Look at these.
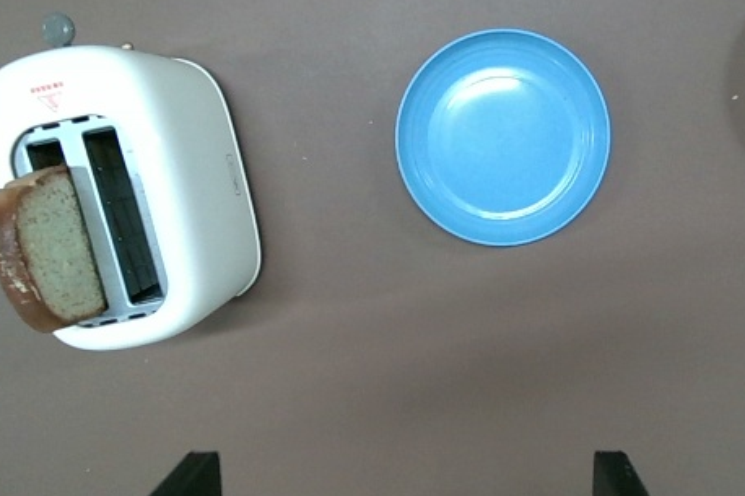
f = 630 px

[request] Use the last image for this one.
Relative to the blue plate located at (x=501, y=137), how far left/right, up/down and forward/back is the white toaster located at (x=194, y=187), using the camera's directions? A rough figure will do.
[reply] left by 24 cm, down by 6 cm and back by 12 cm
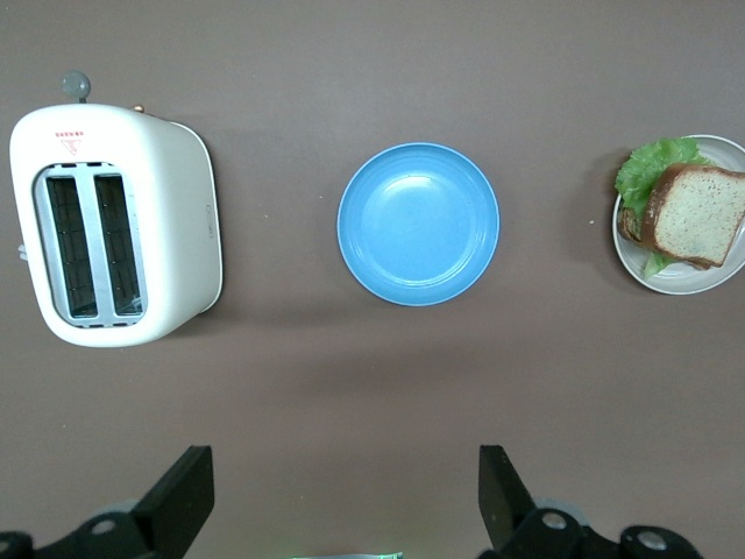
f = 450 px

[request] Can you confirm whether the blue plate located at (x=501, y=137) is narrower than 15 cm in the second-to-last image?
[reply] no
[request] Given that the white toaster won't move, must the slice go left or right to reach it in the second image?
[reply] left
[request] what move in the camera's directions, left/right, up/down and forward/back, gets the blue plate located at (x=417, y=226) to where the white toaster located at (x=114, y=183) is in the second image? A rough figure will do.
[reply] left by 29 cm, up by 2 cm and back by 16 cm
